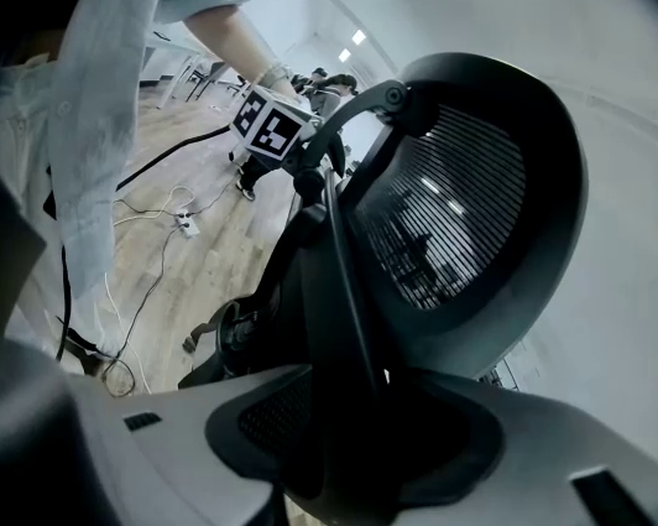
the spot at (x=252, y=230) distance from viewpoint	1635 mm
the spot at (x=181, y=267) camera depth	954 mm
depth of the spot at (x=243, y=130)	191 mm
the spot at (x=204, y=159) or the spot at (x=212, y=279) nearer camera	the spot at (x=212, y=279)
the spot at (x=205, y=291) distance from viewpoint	1005 mm
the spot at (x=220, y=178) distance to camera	1676 mm
